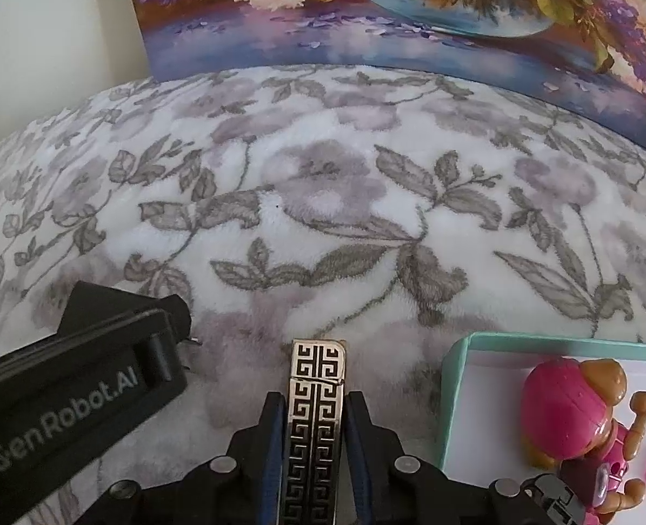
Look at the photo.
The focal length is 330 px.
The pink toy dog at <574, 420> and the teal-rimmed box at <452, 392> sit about 4 cm from each other.
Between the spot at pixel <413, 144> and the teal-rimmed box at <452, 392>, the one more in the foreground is the teal-rimmed box at <452, 392>.
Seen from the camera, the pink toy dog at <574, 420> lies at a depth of 7 cm.
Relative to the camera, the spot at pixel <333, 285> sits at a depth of 15 cm.
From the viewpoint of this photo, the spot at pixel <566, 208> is 17 cm away.
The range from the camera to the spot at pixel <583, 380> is 8 cm.
